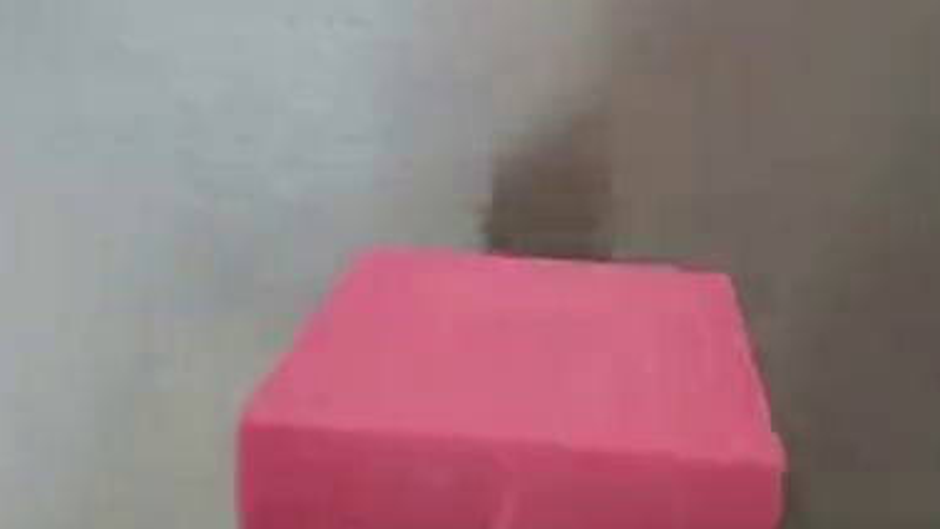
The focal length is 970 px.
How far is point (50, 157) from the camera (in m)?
0.21
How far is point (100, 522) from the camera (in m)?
0.24
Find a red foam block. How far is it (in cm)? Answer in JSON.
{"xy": [513, 460], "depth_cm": 10.0}
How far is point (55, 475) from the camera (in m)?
0.23
